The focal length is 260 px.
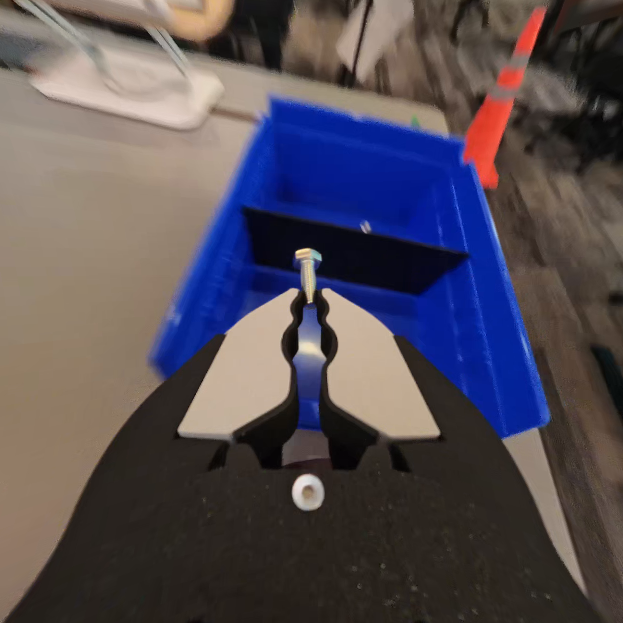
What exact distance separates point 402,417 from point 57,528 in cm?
24.2

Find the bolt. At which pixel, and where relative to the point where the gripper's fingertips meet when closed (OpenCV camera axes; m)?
(308, 274), offset (-0.001, -0.009, -0.012)

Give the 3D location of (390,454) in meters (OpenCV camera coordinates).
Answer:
(0.018, 0.033, 0.061)

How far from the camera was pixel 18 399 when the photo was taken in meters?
0.198

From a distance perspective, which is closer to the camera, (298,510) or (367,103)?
(298,510)

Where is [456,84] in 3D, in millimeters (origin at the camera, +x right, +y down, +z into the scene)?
(1335, -2093, 2414)

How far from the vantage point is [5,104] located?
0.349m

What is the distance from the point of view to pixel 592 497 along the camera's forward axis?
92.6 cm

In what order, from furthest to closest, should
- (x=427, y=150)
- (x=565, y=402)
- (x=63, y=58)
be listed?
(x=565, y=402), (x=63, y=58), (x=427, y=150)

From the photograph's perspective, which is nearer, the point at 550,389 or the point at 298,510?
the point at 298,510

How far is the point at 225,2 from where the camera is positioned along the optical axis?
0.898ft

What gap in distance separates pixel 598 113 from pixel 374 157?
3.207 meters

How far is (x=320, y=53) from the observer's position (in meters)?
2.324

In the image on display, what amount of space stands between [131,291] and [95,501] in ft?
0.808

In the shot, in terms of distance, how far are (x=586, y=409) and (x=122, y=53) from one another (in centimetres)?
179.9

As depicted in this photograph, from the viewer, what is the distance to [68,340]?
0.730 ft

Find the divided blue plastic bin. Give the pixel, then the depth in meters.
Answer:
(472,303), 0.212 meters

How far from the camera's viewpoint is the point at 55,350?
0.715 ft

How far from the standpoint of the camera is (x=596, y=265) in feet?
4.925
